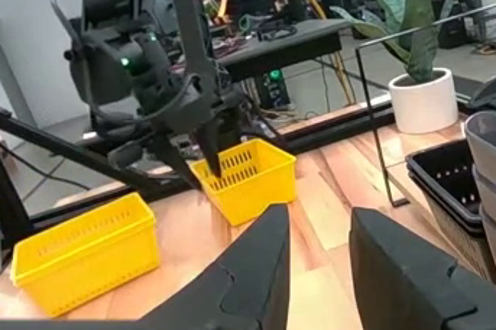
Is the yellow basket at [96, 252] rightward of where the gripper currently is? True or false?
False
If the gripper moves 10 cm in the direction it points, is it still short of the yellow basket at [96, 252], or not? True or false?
True
